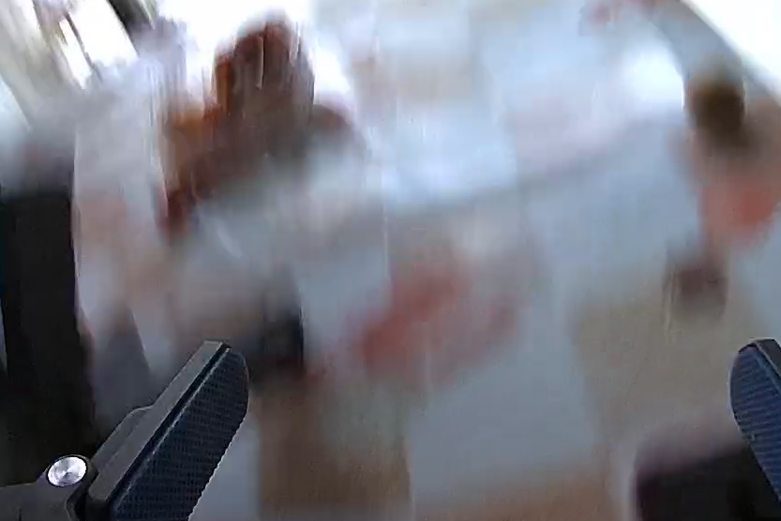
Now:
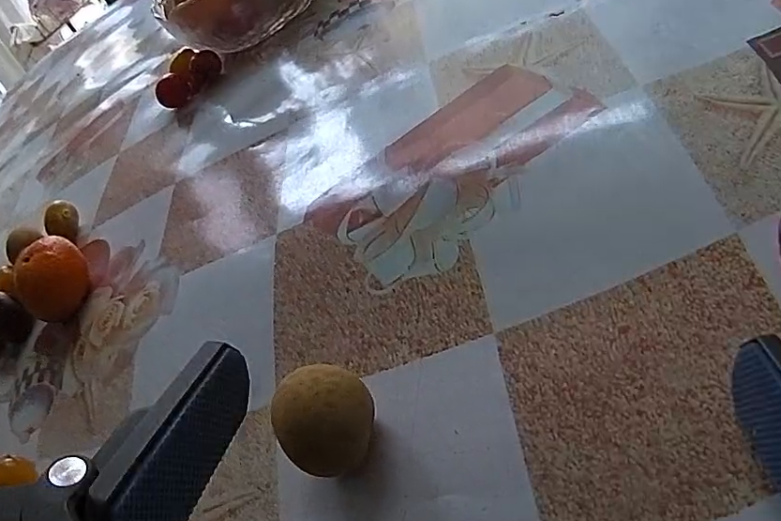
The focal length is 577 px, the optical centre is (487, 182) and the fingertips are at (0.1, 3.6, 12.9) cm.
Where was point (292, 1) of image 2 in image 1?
[282, 129]
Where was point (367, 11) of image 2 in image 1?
[340, 150]
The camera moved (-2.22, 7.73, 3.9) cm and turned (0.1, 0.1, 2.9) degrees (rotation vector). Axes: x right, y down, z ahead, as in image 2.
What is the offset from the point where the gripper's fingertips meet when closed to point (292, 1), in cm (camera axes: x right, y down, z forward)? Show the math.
In image 1: (282, 129)
Lens distortion: too large to triangulate
Estimated depth ≈ 30.3 cm
Right of the camera ≈ -11.0 cm
Down from the camera ≈ -10.3 cm
Offset = (right, down, depth) - fingertips = (-11.0, -10.3, 30.3) - (0.1, 3.6, 12.9) = (-11.1, -13.9, 17.4) cm
If I closed now, would that point be between the fingertips? no
